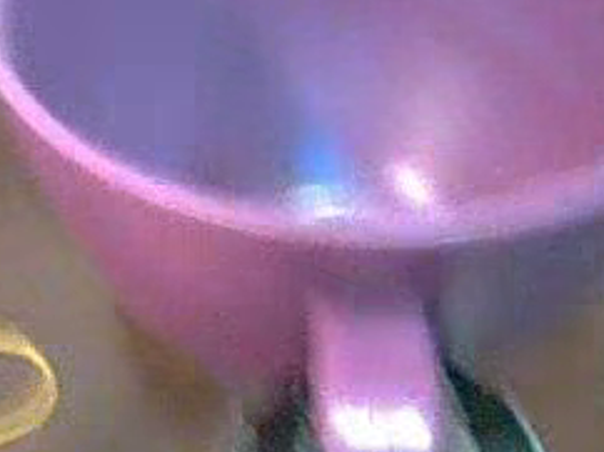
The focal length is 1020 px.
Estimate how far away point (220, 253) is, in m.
0.100
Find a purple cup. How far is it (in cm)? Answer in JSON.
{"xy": [350, 88], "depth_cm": 18.7}
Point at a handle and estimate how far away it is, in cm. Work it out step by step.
Position in the image: (378, 390)
Edges: (318, 438), (445, 438)
Size in pixels = 445 − 318 = 127 px
Actual size ≈ 1.1 cm
Depth = focal length × actual size ÷ size in pixels = 1020 × 1.1 ÷ 127 = 8.8 cm
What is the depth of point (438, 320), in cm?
10.4
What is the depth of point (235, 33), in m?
0.180
